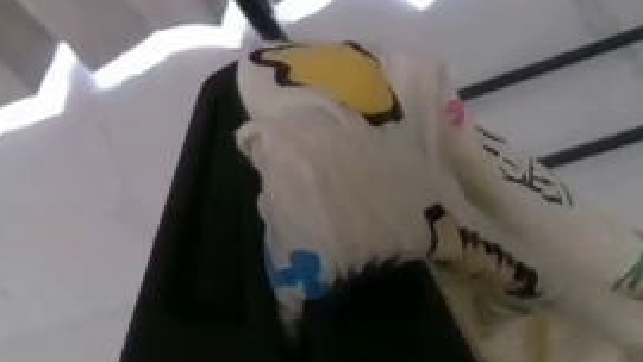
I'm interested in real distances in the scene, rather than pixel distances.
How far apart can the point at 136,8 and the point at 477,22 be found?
0.594 metres

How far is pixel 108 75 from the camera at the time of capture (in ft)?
4.586

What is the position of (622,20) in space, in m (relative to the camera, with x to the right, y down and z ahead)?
(0.431, -0.238, 1.200)

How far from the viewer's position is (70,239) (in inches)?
51.48

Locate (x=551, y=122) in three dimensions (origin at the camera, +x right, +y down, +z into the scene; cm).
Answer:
(32.1, -8.7, 117.6)

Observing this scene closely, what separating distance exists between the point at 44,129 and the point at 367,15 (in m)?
0.626

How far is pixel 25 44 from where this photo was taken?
139.5 centimetres

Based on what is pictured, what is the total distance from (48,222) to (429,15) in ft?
2.421

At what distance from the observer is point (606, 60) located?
1.185 metres

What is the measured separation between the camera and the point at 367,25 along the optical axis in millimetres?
1297

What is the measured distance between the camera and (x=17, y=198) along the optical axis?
1360 mm

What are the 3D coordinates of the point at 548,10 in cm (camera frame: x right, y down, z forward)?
(33.9, -26.1, 123.3)

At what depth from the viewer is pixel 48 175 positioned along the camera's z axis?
136.0 centimetres

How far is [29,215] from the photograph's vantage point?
1.341m

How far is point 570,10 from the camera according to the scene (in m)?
1.224

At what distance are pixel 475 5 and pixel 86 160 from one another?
0.708 metres
